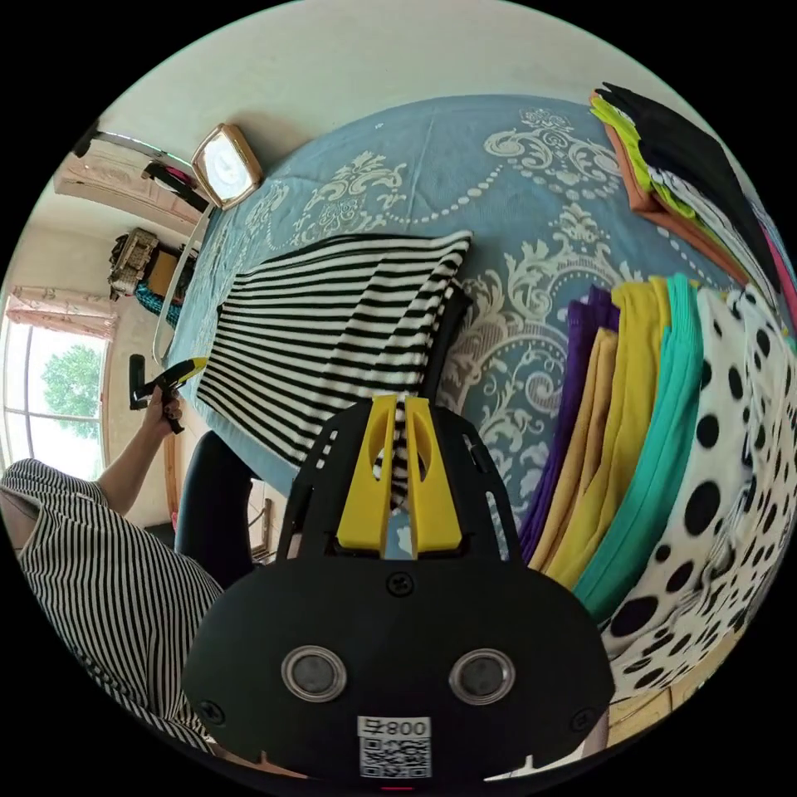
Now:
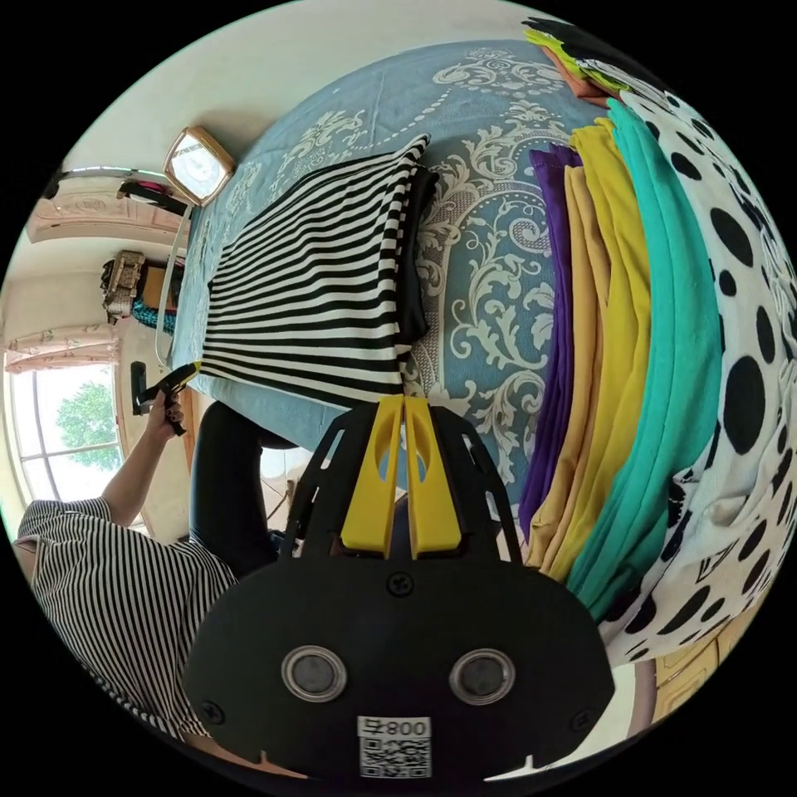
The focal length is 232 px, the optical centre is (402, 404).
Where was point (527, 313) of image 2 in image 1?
[521, 467]
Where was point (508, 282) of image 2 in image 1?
[512, 436]
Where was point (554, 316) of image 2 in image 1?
[543, 473]
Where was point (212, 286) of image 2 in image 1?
[221, 311]
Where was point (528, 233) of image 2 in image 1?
[542, 390]
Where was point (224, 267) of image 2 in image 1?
[236, 297]
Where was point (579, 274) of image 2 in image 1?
[573, 454]
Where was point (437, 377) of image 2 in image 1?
hidden
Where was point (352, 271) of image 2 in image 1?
[372, 378]
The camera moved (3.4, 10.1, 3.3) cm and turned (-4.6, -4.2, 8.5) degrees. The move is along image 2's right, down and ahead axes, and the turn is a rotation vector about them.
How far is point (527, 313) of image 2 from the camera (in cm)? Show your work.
Match in image 1: (521, 467)
Lens distortion: too large to triangulate
Estimated depth ≈ 16.7 cm
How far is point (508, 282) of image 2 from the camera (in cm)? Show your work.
Match in image 1: (512, 436)
Lens distortion: too large to triangulate
Estimated depth ≈ 17.1 cm
